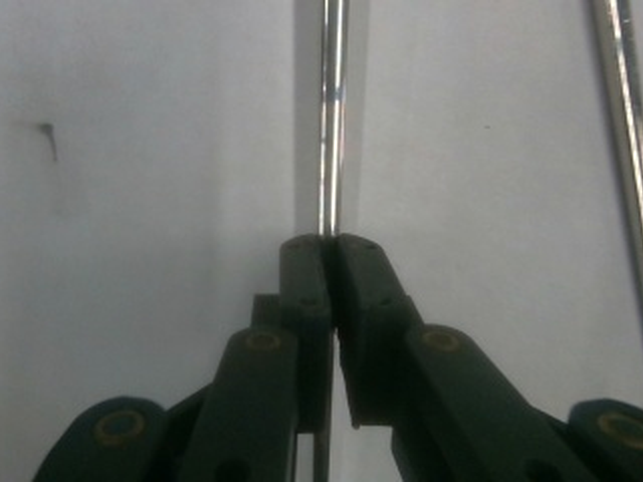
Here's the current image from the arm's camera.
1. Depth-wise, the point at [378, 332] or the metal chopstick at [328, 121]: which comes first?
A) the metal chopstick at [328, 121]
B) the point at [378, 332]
B
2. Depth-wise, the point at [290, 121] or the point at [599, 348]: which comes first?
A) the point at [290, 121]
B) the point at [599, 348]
A
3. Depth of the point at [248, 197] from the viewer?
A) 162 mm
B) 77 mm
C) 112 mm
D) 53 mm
C
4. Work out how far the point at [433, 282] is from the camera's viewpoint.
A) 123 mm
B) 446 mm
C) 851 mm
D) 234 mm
A
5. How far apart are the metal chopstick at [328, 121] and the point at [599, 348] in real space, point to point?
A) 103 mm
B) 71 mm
A
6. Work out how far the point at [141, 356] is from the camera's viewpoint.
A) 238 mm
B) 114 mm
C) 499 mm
B
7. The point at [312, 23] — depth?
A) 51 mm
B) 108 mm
B
